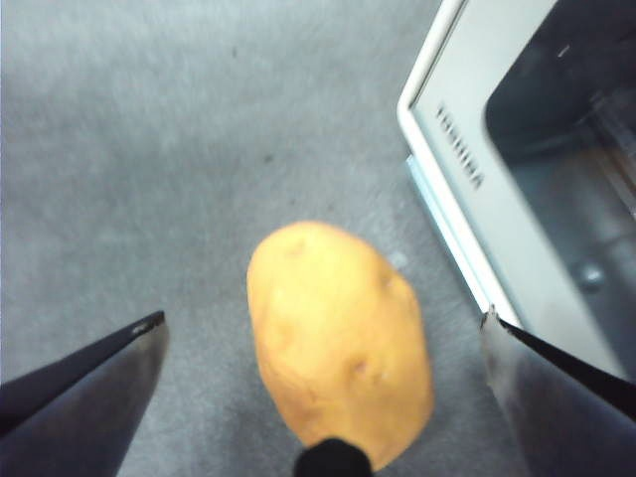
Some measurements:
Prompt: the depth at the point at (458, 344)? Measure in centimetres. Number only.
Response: 20.2

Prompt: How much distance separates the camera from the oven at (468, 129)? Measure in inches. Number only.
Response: 6.8

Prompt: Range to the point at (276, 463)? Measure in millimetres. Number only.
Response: 171

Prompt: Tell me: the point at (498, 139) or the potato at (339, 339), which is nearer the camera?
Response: potato at (339, 339)

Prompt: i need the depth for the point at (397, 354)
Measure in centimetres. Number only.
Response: 14.1

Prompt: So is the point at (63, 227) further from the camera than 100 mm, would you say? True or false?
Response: true

